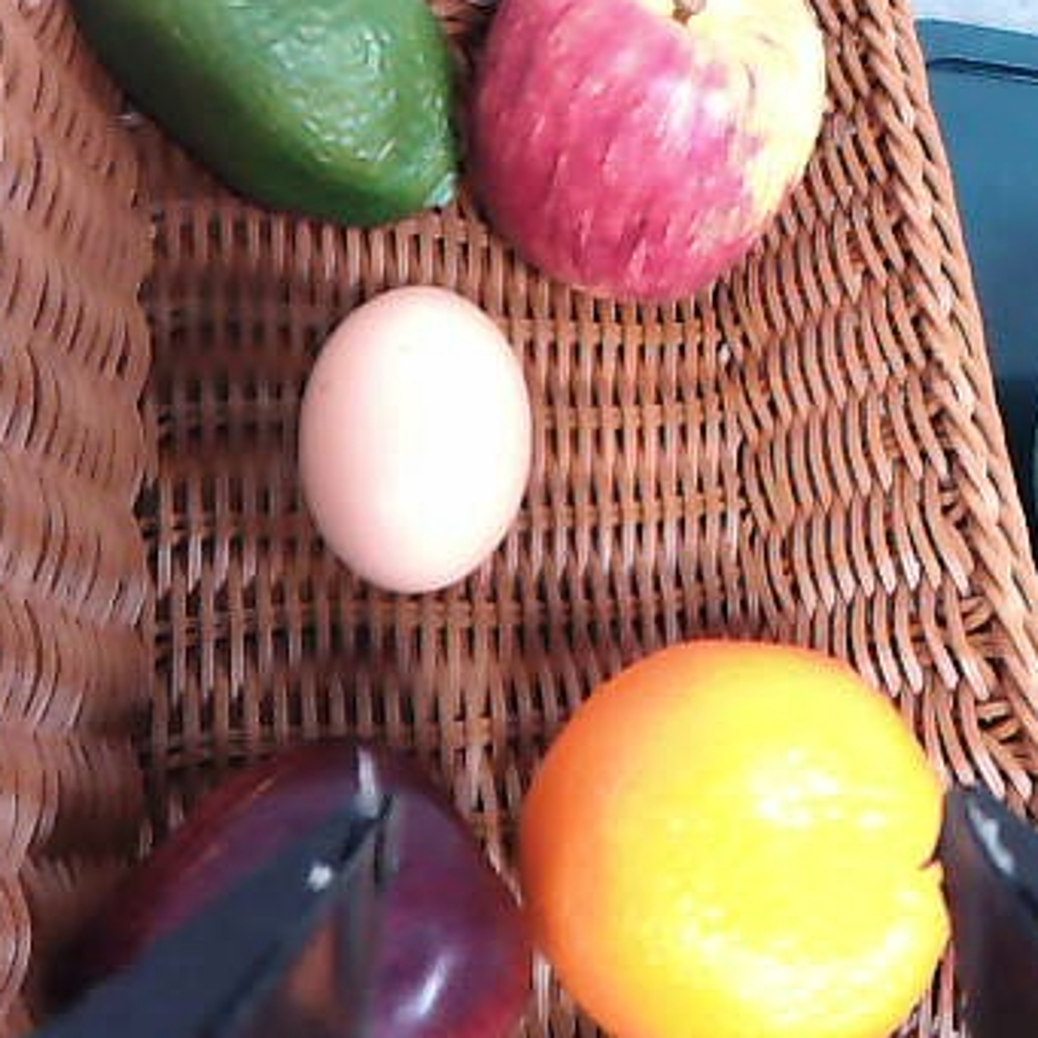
Suppose the lens faces south horizontally: is the green avocado seen at (238, 7) more to the west or east of the image centre?
[1] east
[2] west
Answer:
[1]
Would a coin placed midway between the egg seen at (415, 427) and the red-streaked apple seen at (652, 62) be on the right of the red-streaked apple seen at (652, 62) in the photo?
[1] no
[2] yes
Answer:
[1]
Say the green avocado seen at (238, 7) is blown rightward. Does it drift toward the edge or the middle of the image?
[1] the edge
[2] the middle
Answer:
[2]
Which side of the egg seen at (415, 427) is the inner side, facing the red-streaked apple seen at (652, 62), in the image, right or left?
[1] left
[2] right
Answer:
[2]
